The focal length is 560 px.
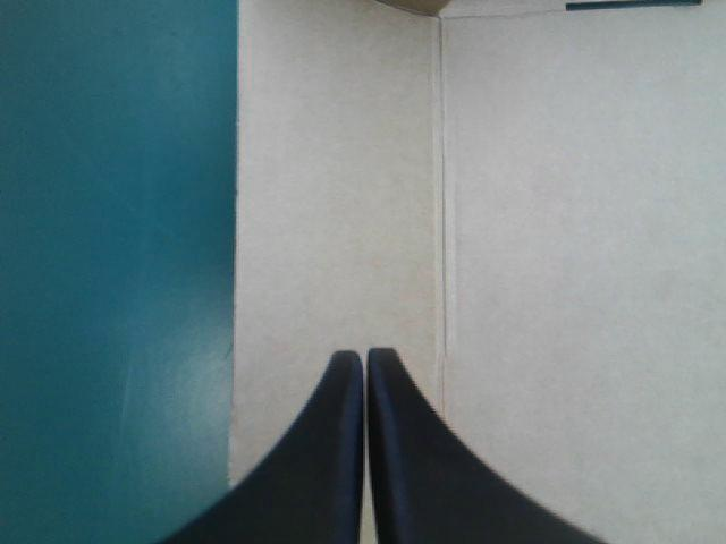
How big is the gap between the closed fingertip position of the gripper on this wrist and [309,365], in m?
0.12

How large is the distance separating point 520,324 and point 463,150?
87 mm

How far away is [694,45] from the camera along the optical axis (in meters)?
0.26

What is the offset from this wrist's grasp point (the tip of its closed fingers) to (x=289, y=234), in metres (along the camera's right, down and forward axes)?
(-0.030, -0.036, 0.112)

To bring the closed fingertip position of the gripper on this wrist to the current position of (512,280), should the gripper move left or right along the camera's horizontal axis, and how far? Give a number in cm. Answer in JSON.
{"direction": "right", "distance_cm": 7.0}

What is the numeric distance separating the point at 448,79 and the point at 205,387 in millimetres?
195

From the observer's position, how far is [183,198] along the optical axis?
0.29 m

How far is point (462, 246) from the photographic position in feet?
0.88

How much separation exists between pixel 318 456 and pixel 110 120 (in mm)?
276

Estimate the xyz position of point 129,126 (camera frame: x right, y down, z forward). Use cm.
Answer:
(-12.2, -6.3, 30.1)

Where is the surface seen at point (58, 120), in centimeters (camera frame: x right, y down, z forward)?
(-16.2, -6.7, 30.7)

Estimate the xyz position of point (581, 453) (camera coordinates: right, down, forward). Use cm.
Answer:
(9.9, 9.3, 25.2)

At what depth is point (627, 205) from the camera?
258mm

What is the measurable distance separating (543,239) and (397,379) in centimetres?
18.2

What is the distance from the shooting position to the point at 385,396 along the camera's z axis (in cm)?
9.4

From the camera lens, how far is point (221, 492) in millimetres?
277

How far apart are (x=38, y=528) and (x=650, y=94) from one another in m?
0.37

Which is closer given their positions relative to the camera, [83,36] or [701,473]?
[701,473]

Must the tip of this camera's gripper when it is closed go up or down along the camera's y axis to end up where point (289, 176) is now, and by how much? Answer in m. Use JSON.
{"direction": "up", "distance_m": 0.060}

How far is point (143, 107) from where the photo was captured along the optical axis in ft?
0.99

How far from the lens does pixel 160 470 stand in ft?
0.93

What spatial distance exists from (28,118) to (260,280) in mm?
183

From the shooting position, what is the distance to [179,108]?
298mm

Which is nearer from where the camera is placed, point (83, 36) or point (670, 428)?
point (670, 428)
